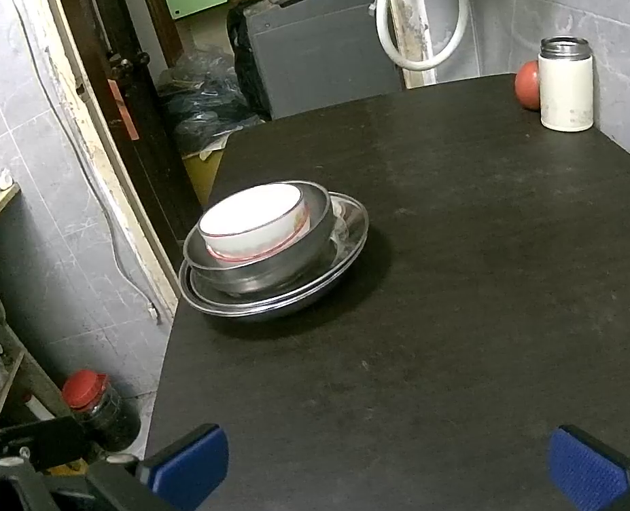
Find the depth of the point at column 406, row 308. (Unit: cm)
about 36.4 cm

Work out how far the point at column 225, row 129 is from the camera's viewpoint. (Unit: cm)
about 190.9 cm

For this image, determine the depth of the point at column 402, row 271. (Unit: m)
about 0.401 m

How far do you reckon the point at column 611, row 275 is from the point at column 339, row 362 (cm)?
about 21.2 cm

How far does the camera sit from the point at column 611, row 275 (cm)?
about 33.0 cm

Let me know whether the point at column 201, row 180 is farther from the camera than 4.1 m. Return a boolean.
false

